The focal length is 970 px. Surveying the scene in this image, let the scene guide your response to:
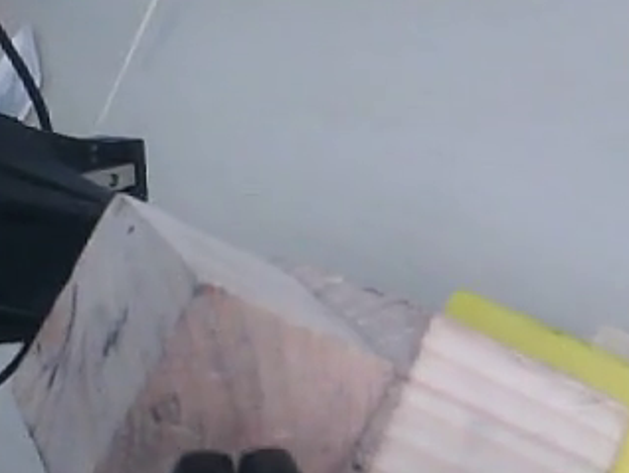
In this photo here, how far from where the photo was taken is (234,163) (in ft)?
2.050

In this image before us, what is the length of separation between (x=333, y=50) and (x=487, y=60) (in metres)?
0.133

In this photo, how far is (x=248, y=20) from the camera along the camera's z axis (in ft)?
2.263

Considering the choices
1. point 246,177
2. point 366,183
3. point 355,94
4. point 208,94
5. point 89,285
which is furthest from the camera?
point 208,94

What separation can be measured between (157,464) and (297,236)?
15.97 inches

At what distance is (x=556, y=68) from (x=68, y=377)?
13.19 inches

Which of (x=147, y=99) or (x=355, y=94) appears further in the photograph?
(x=147, y=99)

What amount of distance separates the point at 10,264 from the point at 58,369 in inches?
3.27

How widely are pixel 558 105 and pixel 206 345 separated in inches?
12.72

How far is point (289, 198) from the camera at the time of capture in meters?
0.559

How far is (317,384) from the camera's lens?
148 mm

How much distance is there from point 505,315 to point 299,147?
0.370 metres

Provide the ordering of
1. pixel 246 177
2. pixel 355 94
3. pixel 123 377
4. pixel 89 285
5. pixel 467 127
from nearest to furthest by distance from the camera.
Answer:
1. pixel 123 377
2. pixel 89 285
3. pixel 467 127
4. pixel 355 94
5. pixel 246 177

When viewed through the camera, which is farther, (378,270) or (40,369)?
(378,270)

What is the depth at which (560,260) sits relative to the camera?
395 millimetres

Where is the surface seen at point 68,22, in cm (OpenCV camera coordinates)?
(-25.8, -22.4, 100.9)

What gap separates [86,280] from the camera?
16.3 cm

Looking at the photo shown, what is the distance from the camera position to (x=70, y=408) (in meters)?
0.148

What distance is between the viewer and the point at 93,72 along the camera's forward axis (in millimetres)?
892

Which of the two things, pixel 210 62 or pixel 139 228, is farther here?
pixel 210 62

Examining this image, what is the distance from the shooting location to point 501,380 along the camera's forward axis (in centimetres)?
16.2

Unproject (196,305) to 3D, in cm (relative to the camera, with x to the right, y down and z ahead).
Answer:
(-1.6, 1.0, 13.5)

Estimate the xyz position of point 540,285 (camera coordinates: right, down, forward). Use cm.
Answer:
(8.9, 2.0, 39.8)
